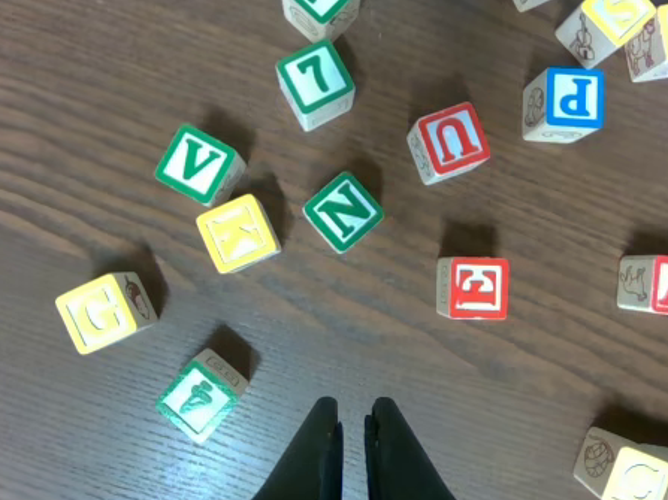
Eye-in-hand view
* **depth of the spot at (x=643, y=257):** 249 mm.
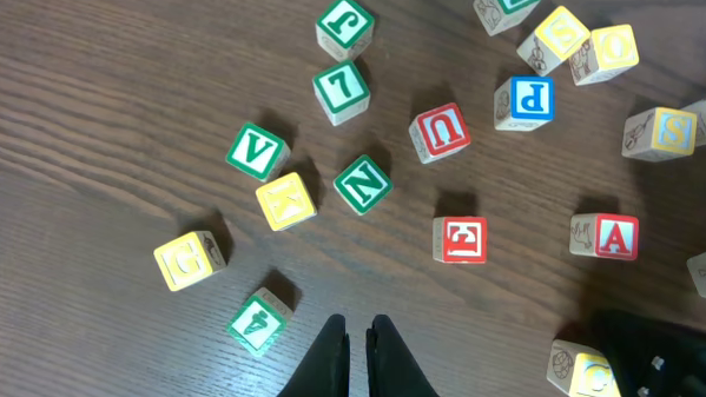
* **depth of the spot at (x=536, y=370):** 275 mm.
